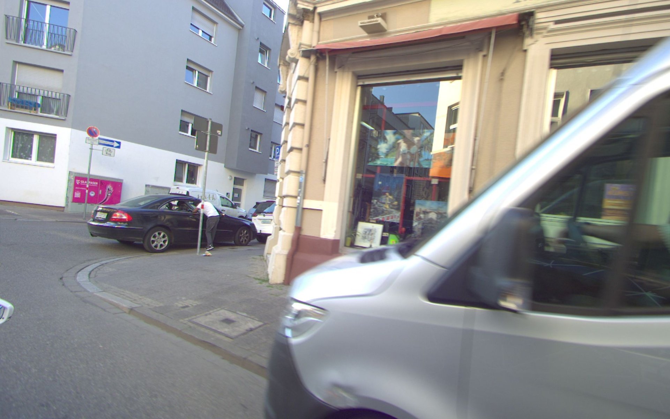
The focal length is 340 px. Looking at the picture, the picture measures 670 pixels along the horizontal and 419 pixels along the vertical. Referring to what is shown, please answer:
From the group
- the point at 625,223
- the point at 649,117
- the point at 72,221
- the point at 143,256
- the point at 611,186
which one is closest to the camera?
the point at 649,117

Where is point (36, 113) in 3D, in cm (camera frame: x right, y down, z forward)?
(-1249, -423, 1435)

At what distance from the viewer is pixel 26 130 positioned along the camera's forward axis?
556 inches

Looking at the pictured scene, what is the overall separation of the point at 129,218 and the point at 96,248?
1.29m

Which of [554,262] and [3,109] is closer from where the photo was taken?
[554,262]

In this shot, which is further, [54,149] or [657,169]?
[54,149]

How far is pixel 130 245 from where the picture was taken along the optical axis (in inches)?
360

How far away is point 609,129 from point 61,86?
19060 millimetres

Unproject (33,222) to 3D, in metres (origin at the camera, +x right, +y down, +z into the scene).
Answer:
(-10.25, 0.11, 11.65)

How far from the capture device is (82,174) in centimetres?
1492

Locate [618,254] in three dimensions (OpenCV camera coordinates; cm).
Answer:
(82, 10, 101)

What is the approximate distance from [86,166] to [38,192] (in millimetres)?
2003

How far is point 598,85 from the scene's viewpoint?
1.05 metres

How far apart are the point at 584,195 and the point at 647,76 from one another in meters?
0.40

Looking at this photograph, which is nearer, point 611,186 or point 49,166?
point 611,186

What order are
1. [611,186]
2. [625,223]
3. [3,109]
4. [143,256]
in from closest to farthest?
[611,186] → [625,223] → [143,256] → [3,109]

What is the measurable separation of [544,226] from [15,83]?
19785mm

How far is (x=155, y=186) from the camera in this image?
17483 mm

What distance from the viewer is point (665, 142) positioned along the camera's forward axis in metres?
1.01

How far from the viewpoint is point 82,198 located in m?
14.7

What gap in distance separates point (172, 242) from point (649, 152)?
9.40m

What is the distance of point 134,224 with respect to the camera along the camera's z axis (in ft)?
26.3

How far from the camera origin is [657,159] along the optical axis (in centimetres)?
105
